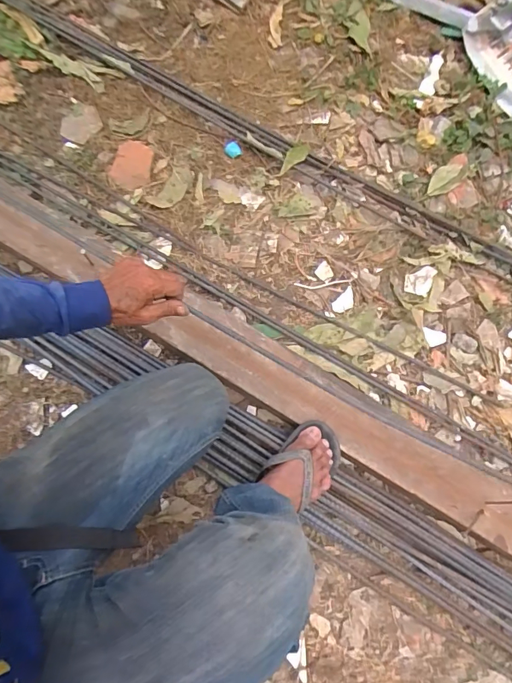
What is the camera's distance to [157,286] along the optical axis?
0.584 meters

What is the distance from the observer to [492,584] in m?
0.744

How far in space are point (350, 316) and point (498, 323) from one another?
12.37 inches

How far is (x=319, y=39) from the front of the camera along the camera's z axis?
96.9 cm

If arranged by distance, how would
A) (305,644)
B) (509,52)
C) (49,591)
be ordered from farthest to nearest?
(509,52) > (305,644) > (49,591)

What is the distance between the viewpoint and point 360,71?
0.983 meters

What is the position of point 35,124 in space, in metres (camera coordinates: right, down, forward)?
(-0.461, -0.453, 0.903)

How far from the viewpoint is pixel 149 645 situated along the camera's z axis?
0.309 m

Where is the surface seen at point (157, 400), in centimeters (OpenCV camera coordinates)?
(-13.8, 8.2, 60.5)

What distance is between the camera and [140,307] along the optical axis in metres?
0.583

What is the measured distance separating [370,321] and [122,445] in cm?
55.2

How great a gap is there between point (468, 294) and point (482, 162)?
12.61 inches

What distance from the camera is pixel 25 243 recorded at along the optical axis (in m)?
0.787

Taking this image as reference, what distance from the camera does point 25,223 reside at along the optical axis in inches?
31.40

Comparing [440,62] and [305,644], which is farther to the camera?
[440,62]

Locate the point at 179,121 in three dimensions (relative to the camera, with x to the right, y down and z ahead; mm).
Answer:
(-167, -483, 948)

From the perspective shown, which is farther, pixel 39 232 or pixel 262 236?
pixel 262 236

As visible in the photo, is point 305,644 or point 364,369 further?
point 364,369

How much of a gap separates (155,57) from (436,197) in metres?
0.699

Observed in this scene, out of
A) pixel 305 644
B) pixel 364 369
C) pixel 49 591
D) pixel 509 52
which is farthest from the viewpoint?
pixel 509 52

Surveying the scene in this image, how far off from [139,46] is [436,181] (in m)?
0.723

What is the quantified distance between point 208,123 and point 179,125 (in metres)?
0.062

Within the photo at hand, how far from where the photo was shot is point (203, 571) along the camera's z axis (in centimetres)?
31.1
